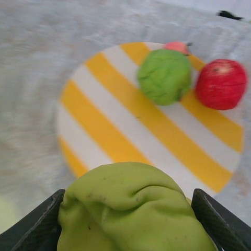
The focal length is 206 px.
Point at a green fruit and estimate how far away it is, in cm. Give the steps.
Location: (165, 76)
Edge pixels: (164, 49), (164, 105)
Apparent size = 105 - 49 = 56 px
Actual size ≈ 6.9 cm
Distance = focal length * actual size / apparent size = 206 * 6.9 / 56 = 25.4 cm
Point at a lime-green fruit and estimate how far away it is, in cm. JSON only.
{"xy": [126, 201], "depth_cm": 7.4}
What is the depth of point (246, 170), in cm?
27.3
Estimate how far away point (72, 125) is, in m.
0.268
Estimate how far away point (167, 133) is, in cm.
27.8
